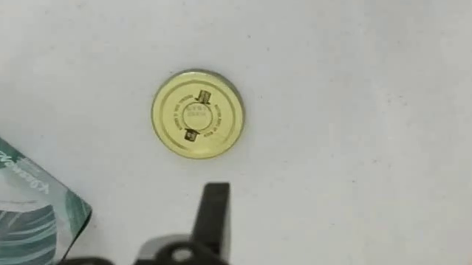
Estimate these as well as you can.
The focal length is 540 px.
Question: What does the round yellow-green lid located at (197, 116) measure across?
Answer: 6.5cm wide.

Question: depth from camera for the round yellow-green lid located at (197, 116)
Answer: The depth is 38.6cm.

